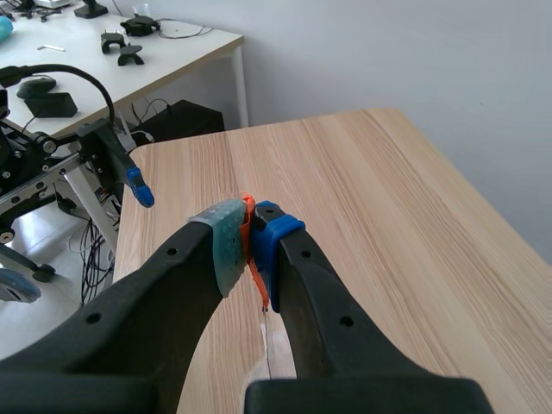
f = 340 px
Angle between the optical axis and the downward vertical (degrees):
43
